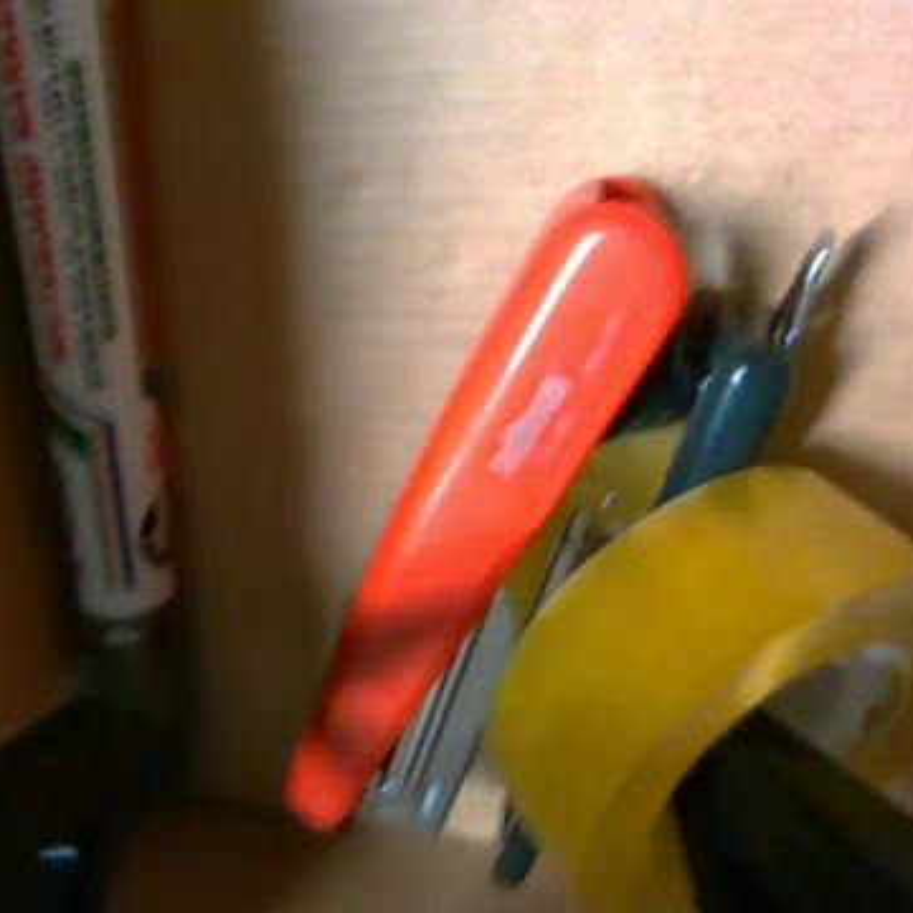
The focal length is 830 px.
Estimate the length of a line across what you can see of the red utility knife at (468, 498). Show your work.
Actual span ≈ 1.5 cm
Edges: (416, 466), (530, 536)
Span in the image = √((530 - 416)² + (536 - 466)²) = 134 px
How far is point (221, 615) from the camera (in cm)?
14.3
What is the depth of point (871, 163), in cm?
9.2
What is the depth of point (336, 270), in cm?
11.2
